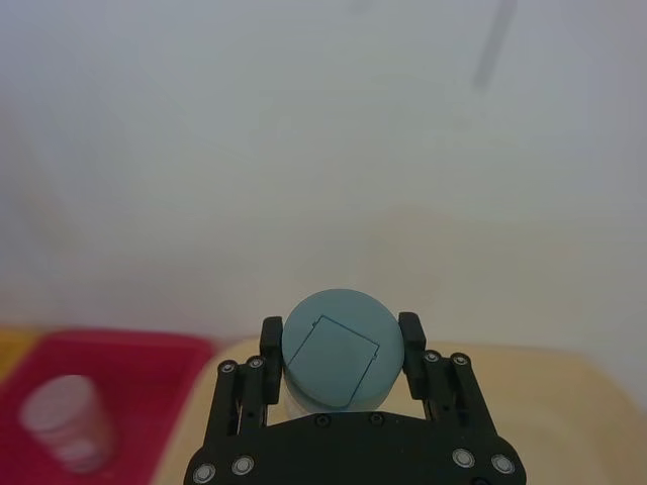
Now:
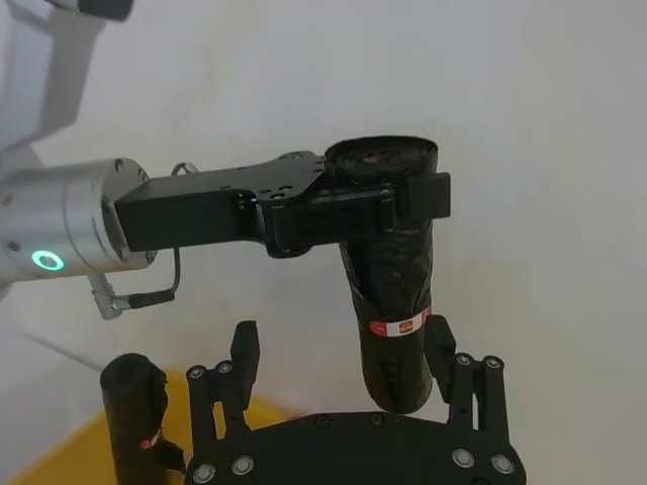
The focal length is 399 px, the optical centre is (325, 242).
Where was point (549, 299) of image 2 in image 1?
[211, 145]
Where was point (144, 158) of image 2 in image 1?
out of view
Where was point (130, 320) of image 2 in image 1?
out of view
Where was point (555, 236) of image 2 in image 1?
[187, 72]
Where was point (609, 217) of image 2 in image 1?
[223, 37]
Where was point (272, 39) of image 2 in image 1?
out of view
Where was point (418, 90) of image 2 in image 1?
out of view
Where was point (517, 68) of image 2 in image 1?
out of view
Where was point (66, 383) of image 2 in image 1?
out of view
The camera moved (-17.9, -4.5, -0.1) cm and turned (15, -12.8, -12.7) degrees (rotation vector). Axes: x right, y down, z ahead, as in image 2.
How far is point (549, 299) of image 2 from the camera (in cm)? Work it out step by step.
In image 1: (211, 145)
Lens distortion: small
Corrected for the turn = (211, 145) rotated by (-15, 12.8, 12.7) degrees = (316, 241)
Shift in x = 316 - 549 = -233 px
Pixels from centre = 316 - 325 = -9 px
Depth = (focal length * move right - pixels from centre * move ahead) / shift = (399 * (-17.9) - (-9) * (-0.1)) / (-233) = (-7142.1 - 0.9) / (-233) = -7143 / (-233) = 30.7 cm
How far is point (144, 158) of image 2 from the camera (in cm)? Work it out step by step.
In image 1: out of view, so can't triangulate
Depth by eye: about 42.1 cm
